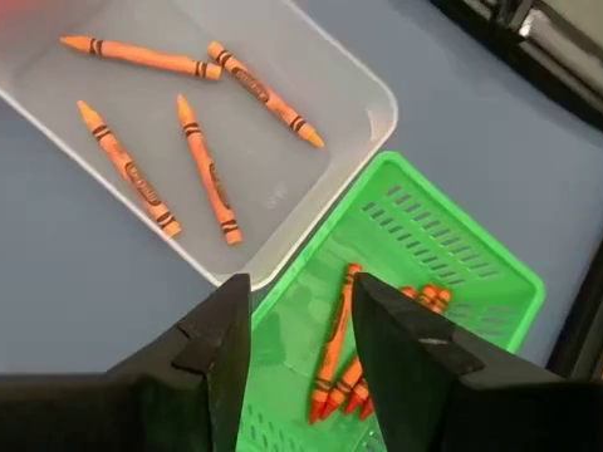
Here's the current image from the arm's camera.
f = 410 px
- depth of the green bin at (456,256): 23.8 cm
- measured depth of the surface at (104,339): 20.6 cm
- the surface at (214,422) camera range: 6.1 cm
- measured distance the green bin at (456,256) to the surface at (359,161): 8.3 cm
